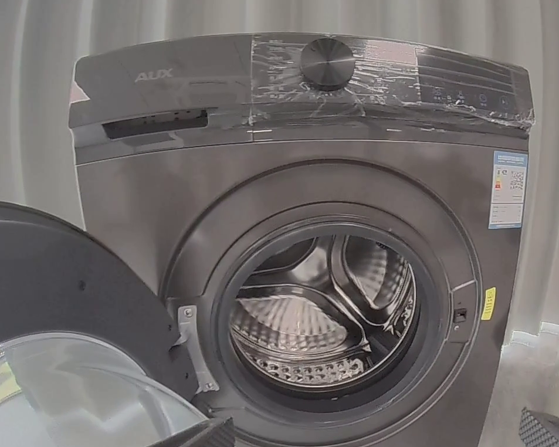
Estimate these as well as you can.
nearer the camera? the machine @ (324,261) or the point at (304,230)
The point at (304,230)
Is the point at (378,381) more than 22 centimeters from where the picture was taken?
Yes
